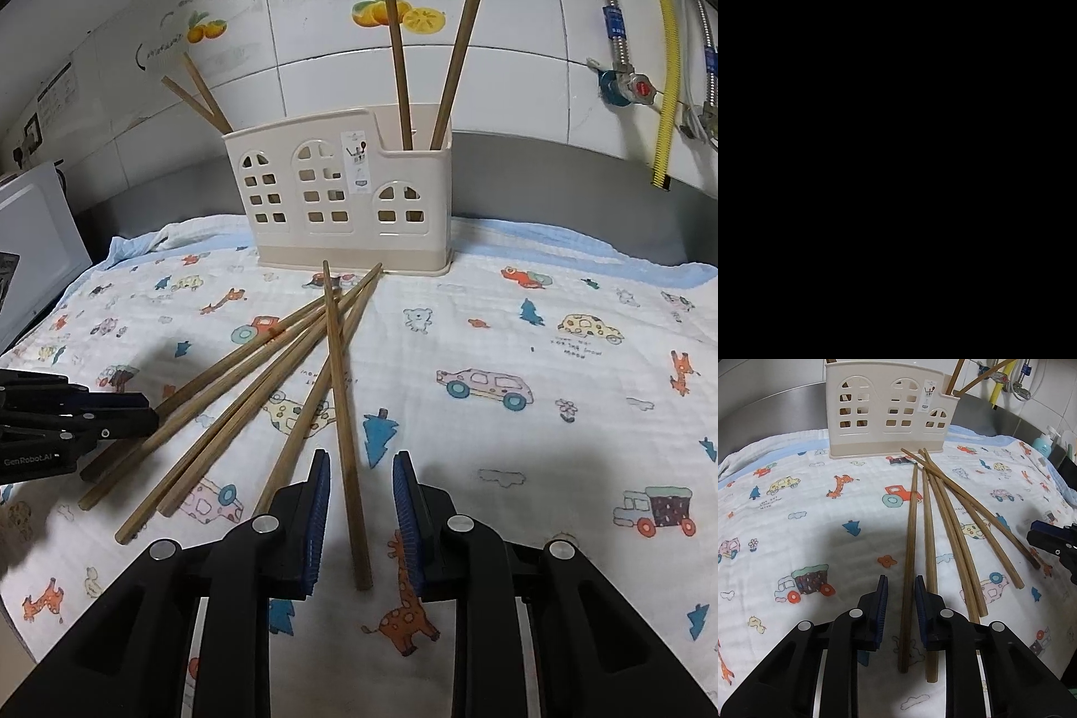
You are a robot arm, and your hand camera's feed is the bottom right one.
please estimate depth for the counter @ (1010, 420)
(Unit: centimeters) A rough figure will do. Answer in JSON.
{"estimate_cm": 38}
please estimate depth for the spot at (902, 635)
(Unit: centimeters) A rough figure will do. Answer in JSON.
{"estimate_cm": 11}
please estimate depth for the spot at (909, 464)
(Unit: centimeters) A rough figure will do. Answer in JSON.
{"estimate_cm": 22}
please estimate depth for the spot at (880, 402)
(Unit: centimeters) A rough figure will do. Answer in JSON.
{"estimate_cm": 16}
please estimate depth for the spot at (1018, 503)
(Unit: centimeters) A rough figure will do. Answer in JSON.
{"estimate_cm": 22}
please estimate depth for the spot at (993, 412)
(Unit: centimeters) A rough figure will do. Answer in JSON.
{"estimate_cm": 34}
